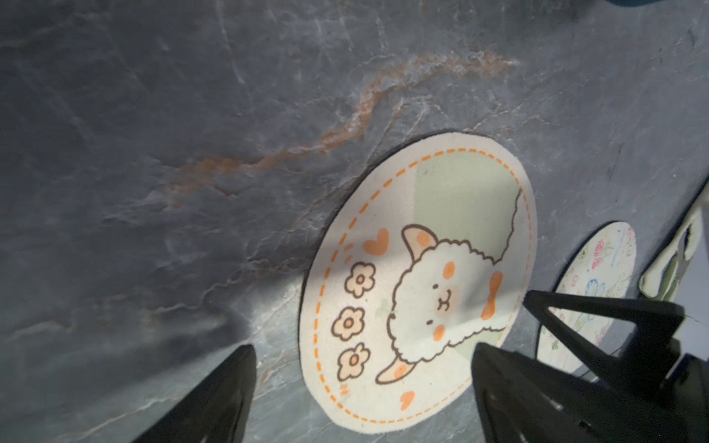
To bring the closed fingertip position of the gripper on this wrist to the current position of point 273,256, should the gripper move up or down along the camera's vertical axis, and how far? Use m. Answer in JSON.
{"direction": "up", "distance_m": 0.036}

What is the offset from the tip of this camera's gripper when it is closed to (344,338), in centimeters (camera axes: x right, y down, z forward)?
(-0.6, 0.7, 3.2)

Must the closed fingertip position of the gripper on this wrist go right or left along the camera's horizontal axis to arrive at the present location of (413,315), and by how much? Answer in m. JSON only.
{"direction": "right", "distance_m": 0.033}

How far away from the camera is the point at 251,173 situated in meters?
0.091

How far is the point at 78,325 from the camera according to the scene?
0.261ft

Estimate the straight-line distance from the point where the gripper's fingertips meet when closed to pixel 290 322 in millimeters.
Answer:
35

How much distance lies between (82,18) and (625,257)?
0.431 meters

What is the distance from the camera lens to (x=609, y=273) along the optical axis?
0.855 ft

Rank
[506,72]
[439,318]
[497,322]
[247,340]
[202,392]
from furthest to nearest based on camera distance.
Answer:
[497,322] → [439,318] → [506,72] → [247,340] → [202,392]

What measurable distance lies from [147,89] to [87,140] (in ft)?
0.069

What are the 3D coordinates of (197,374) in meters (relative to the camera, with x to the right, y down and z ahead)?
(-0.064, 0.059, 0.100)

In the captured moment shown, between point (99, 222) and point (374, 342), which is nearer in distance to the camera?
point (99, 222)

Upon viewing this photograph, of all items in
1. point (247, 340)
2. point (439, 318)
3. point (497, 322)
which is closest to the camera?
point (247, 340)

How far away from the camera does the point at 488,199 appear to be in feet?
0.490

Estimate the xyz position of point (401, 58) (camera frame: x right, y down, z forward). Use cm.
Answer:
(2.0, -6.4, 10.5)

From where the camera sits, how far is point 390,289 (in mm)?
132

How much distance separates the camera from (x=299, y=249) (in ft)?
0.348

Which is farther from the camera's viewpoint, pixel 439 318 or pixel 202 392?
pixel 439 318

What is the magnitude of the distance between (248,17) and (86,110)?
5.3cm

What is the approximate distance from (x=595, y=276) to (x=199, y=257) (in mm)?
336

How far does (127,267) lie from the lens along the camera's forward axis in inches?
3.22

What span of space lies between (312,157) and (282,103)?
0.021m

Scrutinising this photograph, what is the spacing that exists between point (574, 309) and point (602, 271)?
133 millimetres

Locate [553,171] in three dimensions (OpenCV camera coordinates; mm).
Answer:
(140, -31, 175)

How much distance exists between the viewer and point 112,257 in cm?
7.9

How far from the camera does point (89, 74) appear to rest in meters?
0.068
